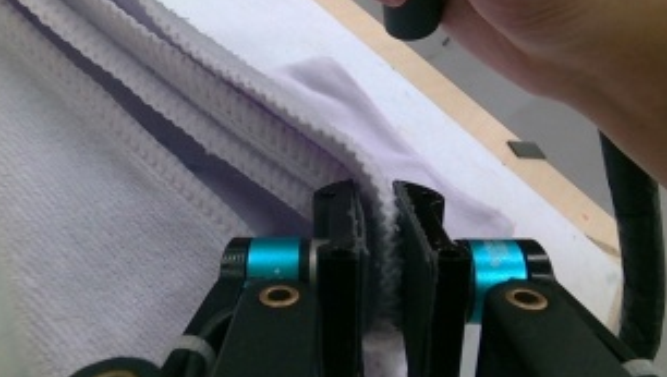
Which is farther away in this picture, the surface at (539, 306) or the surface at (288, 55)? The surface at (288, 55).
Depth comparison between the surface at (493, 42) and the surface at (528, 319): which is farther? The surface at (493, 42).
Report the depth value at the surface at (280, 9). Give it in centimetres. 40.9 centimetres.
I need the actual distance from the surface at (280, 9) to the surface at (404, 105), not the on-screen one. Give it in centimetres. 13.6 centimetres.
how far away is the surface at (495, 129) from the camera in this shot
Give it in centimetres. 45.9 centimetres.
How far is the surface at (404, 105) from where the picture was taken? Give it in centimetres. 38.8 centimetres.
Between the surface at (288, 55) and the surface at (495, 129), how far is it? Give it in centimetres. 21.8 centimetres.
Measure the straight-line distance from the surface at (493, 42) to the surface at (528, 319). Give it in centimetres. 13.0 centimetres.
